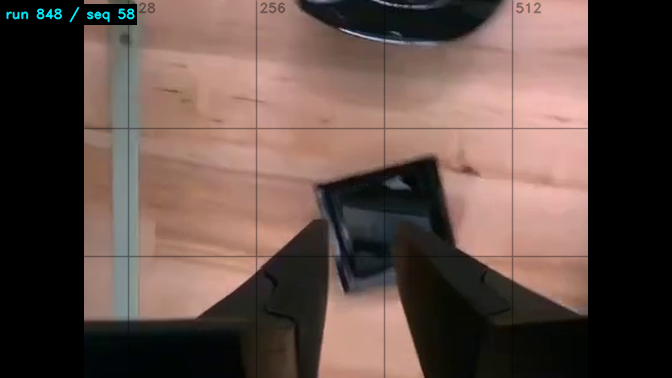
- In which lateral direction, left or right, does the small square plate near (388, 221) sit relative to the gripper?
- Right
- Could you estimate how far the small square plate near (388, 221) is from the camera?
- 206 mm
